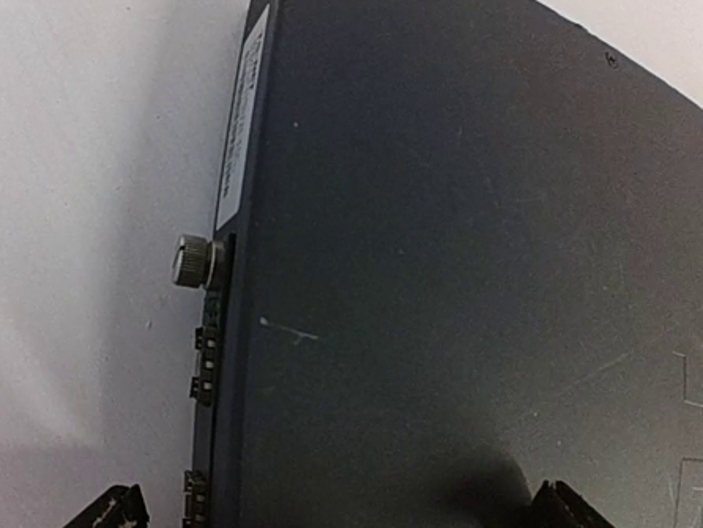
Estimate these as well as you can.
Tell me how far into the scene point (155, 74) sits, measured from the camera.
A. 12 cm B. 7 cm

A

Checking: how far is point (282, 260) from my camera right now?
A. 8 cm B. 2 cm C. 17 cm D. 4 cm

A

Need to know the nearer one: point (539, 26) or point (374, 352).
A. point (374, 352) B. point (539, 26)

A

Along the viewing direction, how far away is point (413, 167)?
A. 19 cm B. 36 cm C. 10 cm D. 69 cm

C

